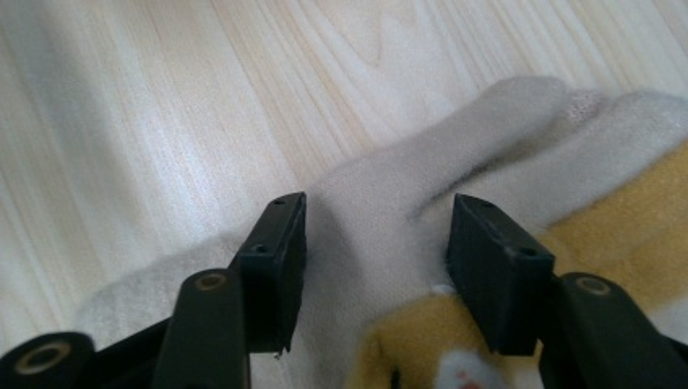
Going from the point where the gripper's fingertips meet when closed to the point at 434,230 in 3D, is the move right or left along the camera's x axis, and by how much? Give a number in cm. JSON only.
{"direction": "right", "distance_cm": 1.9}

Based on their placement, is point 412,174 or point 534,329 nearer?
point 534,329

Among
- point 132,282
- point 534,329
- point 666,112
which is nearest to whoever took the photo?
point 534,329

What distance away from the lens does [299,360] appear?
0.106m

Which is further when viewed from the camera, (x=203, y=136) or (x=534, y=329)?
(x=203, y=136)

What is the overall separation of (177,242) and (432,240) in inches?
3.75

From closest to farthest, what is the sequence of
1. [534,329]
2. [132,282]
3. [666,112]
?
[534,329]
[666,112]
[132,282]

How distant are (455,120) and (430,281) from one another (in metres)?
0.056

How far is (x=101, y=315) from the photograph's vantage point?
132 mm

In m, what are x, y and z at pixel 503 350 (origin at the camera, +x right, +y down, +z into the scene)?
(0.034, 0.033, 0.074)

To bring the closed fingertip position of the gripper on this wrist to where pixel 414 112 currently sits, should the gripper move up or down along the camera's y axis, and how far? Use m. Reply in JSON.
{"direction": "up", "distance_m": 0.039}

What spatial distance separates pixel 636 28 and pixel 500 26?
0.054m

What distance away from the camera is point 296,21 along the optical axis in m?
0.146

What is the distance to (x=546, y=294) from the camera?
0.227 feet

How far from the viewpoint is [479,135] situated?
0.367 feet

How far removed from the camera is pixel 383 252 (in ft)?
0.339

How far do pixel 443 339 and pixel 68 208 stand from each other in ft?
0.481

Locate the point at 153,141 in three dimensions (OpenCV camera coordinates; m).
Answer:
(-0.077, -0.021, 0.141)

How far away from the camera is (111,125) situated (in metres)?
0.143

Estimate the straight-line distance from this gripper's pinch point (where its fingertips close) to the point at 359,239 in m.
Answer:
0.010

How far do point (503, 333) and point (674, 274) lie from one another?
62mm

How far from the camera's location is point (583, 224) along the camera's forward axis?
0.335 feet

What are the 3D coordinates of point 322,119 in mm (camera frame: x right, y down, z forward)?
(-8, -30, 140)

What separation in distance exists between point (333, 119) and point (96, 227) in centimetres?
10.2

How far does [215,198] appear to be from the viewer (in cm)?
13.7

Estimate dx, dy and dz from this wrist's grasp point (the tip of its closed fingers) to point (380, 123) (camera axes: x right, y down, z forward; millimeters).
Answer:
(6, -34, 27)

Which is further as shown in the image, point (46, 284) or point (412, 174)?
point (46, 284)
